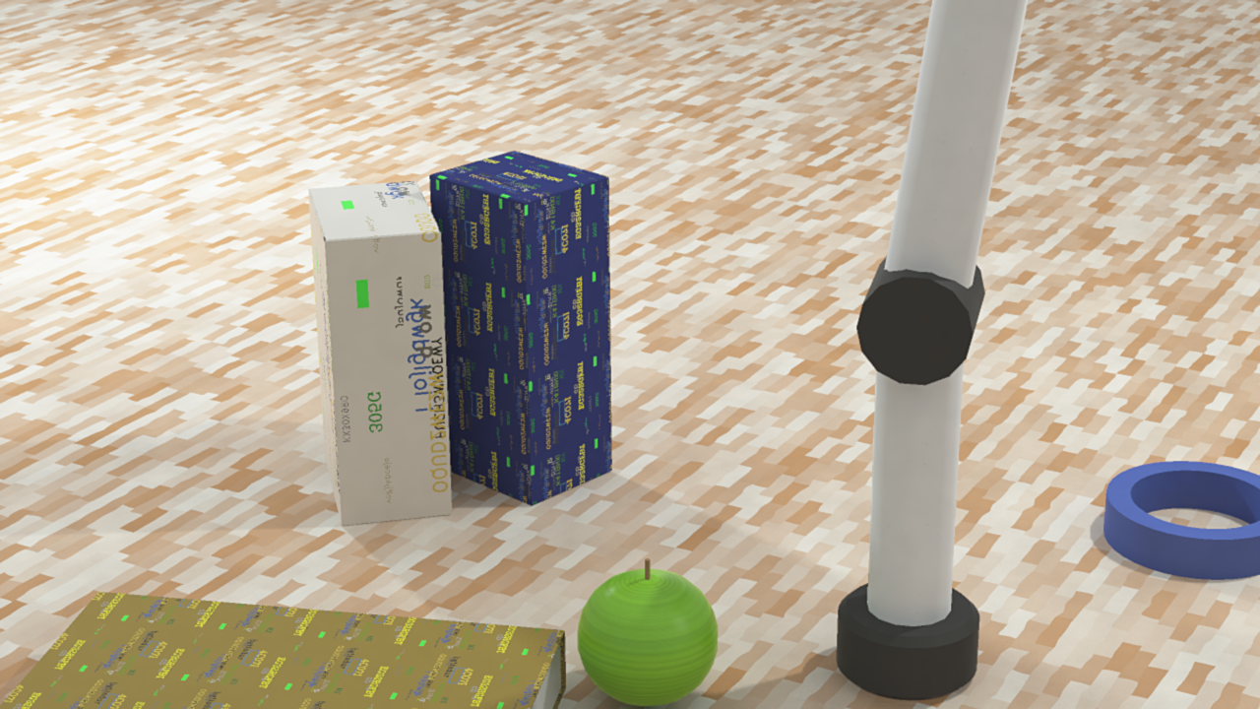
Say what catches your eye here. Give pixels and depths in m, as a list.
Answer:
- box (526, 323): 1.244 m

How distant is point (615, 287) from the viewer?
1633 mm

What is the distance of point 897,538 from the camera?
41.78 inches

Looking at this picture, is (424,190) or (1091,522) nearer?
(1091,522)

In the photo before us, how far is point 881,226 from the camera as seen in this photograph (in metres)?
1.76

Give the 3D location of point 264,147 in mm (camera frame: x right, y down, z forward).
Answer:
(-325, -184, 1980)

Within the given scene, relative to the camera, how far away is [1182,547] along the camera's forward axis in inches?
46.93

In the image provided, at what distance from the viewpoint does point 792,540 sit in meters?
1.24

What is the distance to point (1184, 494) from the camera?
127.4 centimetres

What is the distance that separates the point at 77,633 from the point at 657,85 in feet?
3.94

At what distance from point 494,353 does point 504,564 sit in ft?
0.42

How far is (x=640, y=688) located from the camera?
1.05m

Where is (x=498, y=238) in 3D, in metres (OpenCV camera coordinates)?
(-0.073, -0.064, 1.241)

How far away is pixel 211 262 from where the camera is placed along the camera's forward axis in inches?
66.53

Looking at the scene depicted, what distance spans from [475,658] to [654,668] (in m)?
0.09

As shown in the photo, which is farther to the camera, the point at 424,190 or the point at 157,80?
the point at 157,80

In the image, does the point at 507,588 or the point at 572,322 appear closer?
the point at 507,588

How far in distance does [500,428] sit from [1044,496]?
318 mm
